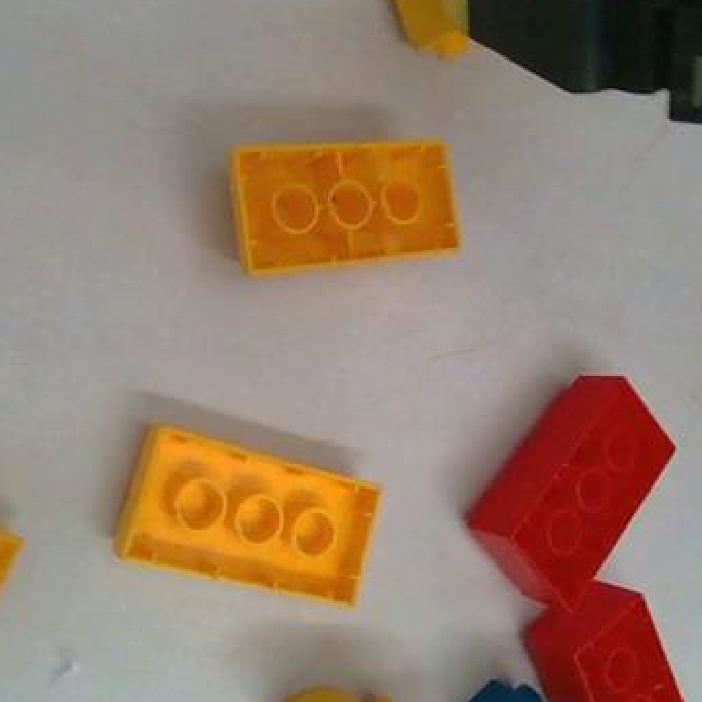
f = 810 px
[request] gripper left or right of the red lego at (551, 518)?
[reply] Left
[request] Does the distance from the fingertips to the yellow lego at (222, 512), in a straight line, come to more than 4 centimeters?
[reply] Yes
